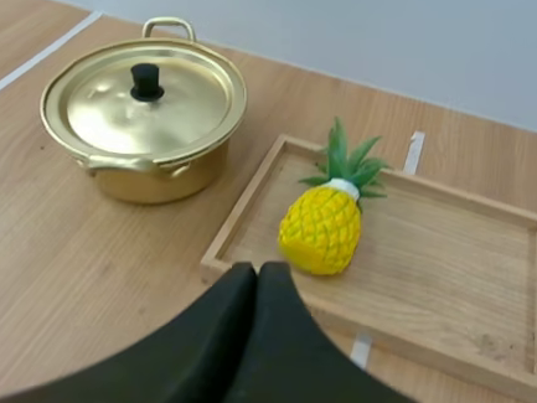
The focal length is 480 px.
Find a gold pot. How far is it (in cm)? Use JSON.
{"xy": [146, 110], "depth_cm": 40.2}
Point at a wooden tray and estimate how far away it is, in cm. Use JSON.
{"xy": [448, 283], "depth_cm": 39.0}
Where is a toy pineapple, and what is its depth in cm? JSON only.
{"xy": [320, 227], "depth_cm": 34.8}
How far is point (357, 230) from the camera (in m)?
0.370
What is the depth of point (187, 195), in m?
0.431
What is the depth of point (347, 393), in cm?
5.8
